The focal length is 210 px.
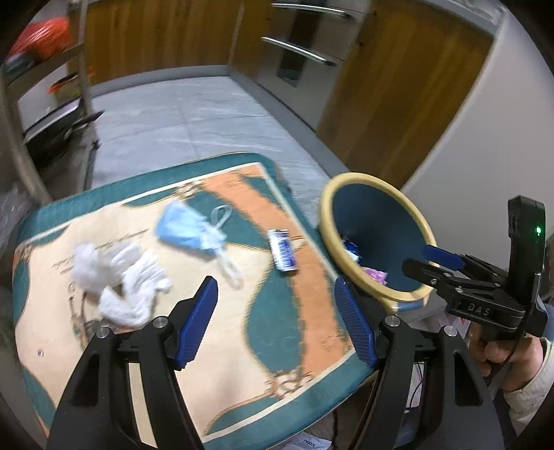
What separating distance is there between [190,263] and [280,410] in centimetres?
20.0

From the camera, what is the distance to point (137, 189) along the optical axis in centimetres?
27.6

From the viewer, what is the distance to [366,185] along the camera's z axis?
39.0 cm

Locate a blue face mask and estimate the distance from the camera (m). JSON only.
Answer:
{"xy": [184, 227], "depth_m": 0.241}

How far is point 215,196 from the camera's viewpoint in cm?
30.5

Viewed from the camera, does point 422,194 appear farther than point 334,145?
No

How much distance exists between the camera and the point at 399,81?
402mm

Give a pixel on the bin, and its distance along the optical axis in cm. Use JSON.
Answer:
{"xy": [329, 222], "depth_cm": 28.6}

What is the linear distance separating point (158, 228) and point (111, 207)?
104 mm

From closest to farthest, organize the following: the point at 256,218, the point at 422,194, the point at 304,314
1. the point at 304,314
2. the point at 256,218
3. the point at 422,194

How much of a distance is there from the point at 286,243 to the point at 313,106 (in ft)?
2.235

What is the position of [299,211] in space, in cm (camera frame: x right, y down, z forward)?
(3.9, -2.4, 32.5)

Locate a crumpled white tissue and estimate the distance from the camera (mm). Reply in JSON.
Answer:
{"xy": [118, 277], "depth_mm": 181}

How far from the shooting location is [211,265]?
0.810 feet

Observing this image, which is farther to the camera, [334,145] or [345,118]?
[334,145]

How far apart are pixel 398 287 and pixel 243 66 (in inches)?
56.47

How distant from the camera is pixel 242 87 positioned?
1.166 m

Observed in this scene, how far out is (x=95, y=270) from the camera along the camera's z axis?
0.159 m

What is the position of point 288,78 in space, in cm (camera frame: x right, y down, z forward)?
(6.3, -67.0, 78.4)

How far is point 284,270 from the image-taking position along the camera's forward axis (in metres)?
0.250
